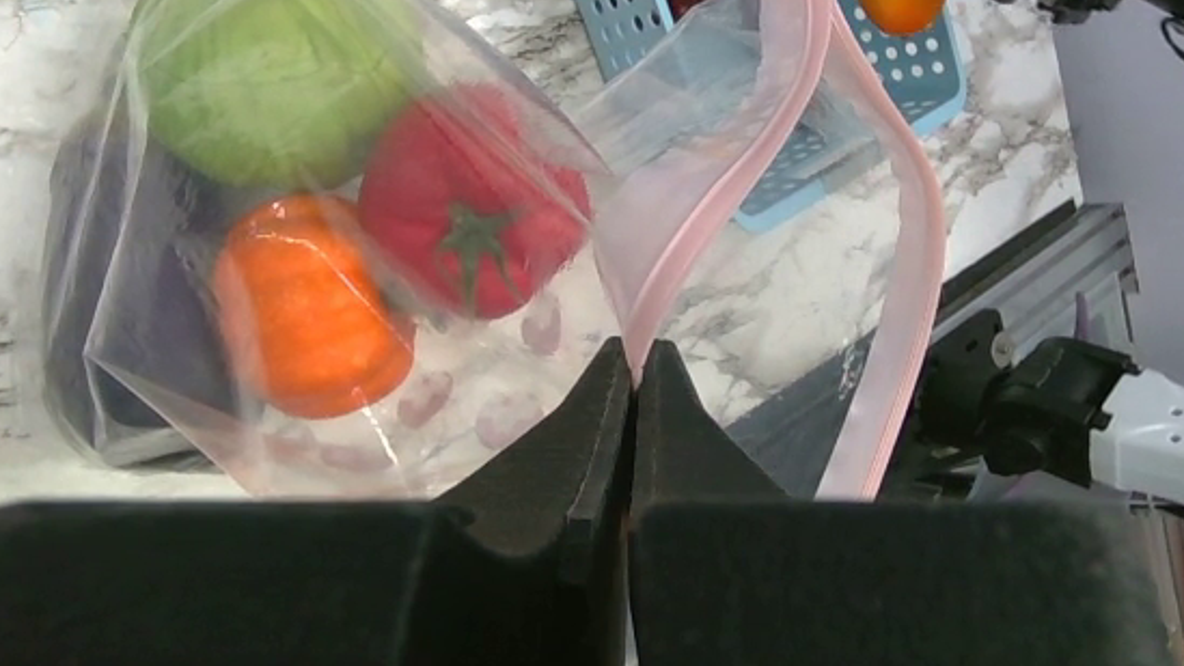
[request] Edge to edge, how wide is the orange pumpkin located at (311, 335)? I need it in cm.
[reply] Around 5.4 centimeters, I'd say.
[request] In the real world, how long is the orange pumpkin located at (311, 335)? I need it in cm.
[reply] It comes to about 7.7 centimeters.
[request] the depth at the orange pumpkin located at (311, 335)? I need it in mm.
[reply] Maybe 281 millimeters.
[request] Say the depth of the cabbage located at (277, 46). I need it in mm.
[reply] It's roughly 275 millimeters from the lens.
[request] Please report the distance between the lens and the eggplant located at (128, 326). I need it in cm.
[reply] That's 28.7 centimeters.
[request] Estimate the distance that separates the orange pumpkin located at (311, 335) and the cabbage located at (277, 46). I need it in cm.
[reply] I'd say 9.6 centimeters.
